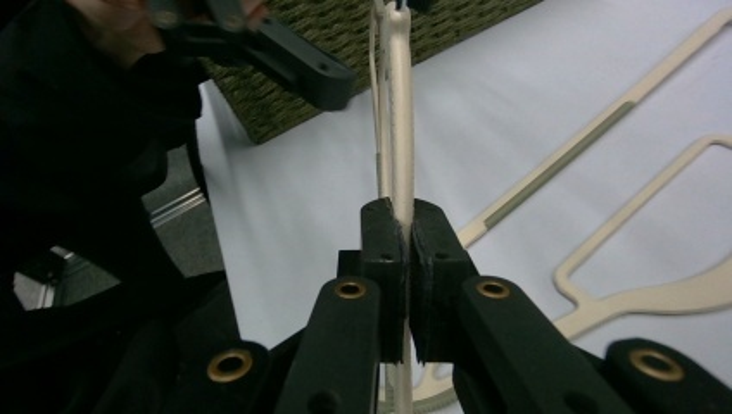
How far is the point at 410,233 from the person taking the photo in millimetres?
102

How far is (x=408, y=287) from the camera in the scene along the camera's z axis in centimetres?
9.1

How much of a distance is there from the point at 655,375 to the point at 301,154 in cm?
31.2

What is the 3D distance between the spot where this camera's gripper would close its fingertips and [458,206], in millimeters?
157

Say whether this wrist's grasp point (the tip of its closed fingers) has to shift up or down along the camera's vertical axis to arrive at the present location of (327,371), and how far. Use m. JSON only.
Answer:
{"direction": "down", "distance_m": 0.017}

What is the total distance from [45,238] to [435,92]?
1.328 feet

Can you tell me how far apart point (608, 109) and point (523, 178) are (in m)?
0.089

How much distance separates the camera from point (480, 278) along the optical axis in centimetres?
7.7

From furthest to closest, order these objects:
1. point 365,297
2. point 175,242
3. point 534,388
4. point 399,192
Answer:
point 175,242 > point 399,192 > point 365,297 > point 534,388

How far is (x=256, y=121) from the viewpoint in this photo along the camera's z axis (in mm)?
353

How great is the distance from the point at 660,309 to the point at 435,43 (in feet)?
0.965

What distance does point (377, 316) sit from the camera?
0.066 m

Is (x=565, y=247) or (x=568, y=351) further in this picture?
(x=565, y=247)

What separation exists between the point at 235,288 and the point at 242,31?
18.4cm

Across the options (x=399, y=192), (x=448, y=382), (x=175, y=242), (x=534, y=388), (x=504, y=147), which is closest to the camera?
(x=534, y=388)

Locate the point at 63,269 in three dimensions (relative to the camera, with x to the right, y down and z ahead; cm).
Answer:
(-105.3, 22.1, 129.6)

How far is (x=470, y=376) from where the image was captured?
6.9cm

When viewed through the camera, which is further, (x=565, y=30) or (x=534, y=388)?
(x=565, y=30)

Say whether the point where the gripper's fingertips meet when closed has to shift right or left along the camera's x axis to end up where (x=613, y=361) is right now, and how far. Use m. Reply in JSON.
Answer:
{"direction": "right", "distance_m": 0.030}

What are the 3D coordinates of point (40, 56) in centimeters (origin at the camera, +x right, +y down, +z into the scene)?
(-20.3, -9.4, 23.3)

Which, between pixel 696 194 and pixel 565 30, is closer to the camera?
pixel 696 194

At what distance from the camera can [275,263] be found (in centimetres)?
27.0

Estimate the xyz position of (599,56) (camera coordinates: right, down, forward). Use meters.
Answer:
(0.199, -0.128, 0.316)

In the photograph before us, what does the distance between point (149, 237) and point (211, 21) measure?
393 mm

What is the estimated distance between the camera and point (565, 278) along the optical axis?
207 millimetres

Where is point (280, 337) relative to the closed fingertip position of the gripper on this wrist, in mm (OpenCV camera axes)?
(-61, 75, 120)

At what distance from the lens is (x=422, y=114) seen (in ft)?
1.086
